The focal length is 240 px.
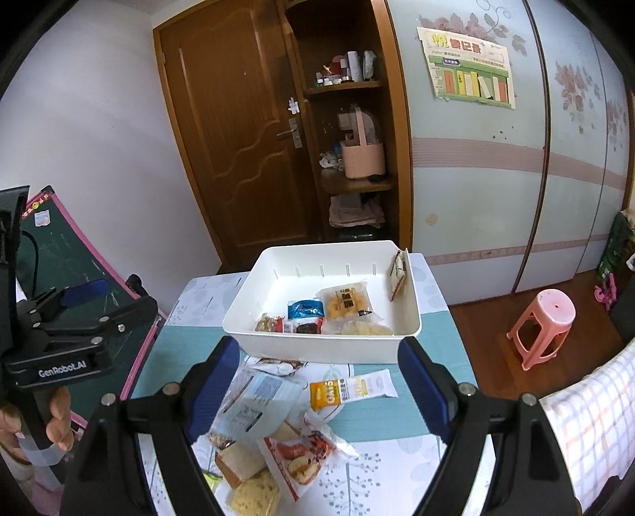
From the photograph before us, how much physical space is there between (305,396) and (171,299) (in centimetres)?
121.5

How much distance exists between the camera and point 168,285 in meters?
1.209

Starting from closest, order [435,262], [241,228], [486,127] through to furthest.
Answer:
[486,127]
[435,262]
[241,228]

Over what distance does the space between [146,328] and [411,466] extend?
0.861 m

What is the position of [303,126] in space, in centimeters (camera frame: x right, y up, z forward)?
(-8.4, 85.9, 123.0)

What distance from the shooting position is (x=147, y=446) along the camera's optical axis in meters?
0.269

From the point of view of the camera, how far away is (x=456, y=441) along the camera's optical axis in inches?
1.91

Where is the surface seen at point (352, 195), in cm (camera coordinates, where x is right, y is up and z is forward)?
(20.4, 45.8, 137.4)

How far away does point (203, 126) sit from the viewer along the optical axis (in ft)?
4.019

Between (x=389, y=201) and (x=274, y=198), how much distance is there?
2.706 feet

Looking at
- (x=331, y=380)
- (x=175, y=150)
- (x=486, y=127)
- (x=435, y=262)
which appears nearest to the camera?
(x=331, y=380)

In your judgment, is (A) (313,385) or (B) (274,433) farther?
(A) (313,385)

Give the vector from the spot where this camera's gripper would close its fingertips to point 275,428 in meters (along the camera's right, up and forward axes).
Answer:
(-0.058, -0.169, 0.139)

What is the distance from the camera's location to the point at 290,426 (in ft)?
0.969

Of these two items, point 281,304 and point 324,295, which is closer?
point 324,295

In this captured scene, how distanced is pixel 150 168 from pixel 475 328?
2005 millimetres

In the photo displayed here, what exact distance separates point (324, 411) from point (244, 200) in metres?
1.512

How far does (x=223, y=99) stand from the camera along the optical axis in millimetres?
1120

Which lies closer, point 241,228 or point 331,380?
point 331,380

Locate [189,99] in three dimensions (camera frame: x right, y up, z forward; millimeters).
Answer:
(-823, 1111, 1095)

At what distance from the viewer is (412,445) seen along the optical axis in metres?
0.247

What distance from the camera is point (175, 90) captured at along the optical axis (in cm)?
103.2

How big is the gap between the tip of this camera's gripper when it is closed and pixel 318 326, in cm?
31.8

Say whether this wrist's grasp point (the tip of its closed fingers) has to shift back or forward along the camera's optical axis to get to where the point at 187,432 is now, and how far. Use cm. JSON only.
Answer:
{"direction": "back", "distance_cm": 7.3}

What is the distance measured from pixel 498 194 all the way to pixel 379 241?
784 millimetres

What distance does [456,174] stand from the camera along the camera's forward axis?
0.781 metres

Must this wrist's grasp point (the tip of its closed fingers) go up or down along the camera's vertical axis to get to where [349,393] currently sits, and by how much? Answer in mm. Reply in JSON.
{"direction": "down", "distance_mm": 137}
